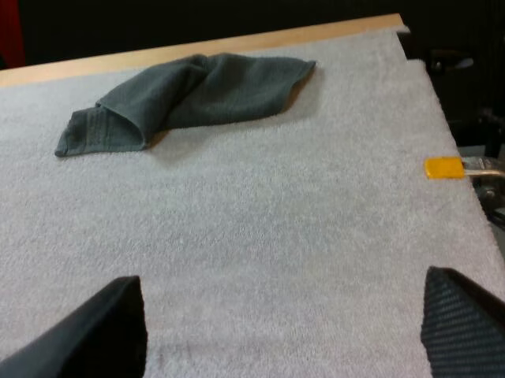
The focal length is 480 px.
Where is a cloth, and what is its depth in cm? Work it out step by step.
Location: (223, 88)
Opposite edges: (66, 129), (314, 64)
Size in pixels = sqrt((314 - 66)**2 + (129 - 64)**2) = 256 px
True size ~ 32.1 cm
Depth = focal length * true size / size in pixels = 480 * 32.1 / 256 = 60.2 cm
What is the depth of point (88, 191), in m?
0.532
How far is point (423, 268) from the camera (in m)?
0.397
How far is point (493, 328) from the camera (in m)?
0.083
